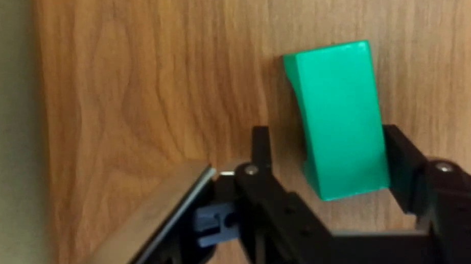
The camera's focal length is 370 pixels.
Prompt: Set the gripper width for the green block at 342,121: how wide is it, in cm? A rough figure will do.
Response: About 3 cm

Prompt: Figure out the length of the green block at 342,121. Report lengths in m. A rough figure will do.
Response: About 0.06 m

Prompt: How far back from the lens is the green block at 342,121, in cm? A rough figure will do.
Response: About 16 cm

